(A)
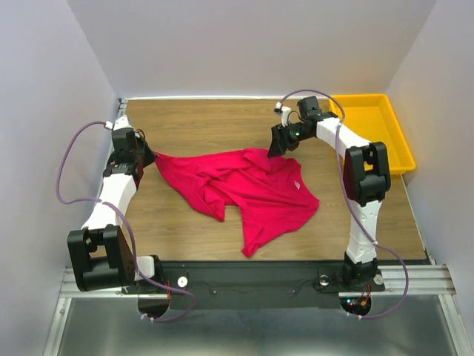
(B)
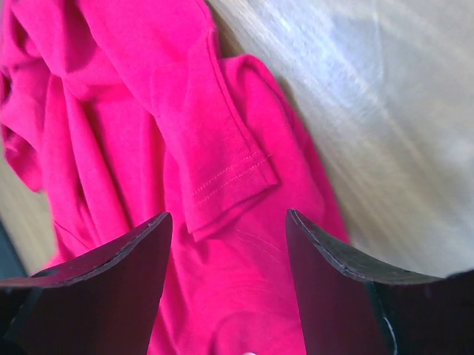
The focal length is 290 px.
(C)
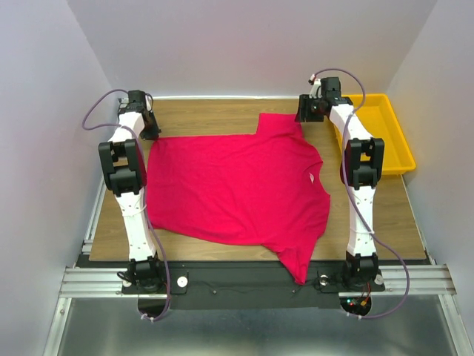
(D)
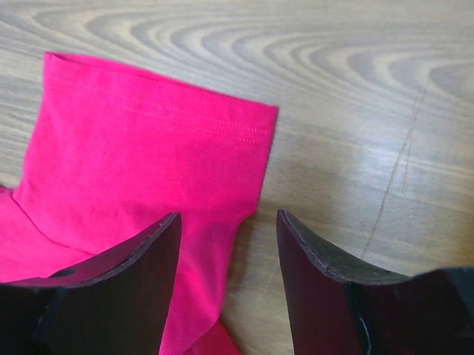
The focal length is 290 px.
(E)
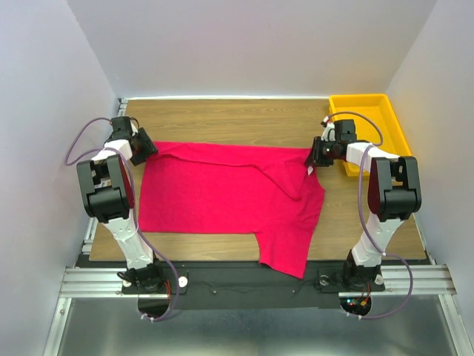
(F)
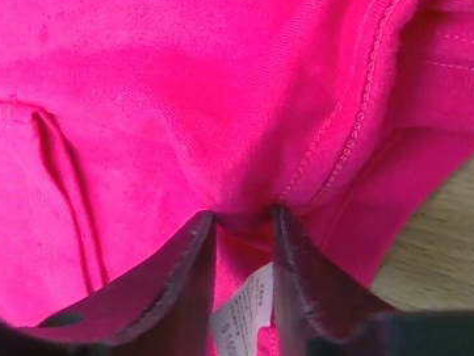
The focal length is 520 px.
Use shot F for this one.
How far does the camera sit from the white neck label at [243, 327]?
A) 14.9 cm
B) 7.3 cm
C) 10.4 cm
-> A)
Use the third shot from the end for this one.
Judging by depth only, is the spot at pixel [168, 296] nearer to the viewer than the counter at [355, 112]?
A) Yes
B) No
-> A)
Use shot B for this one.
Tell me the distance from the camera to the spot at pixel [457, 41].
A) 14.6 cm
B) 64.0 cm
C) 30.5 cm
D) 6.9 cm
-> A)
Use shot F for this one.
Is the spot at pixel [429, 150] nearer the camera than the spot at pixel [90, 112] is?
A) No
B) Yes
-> B)
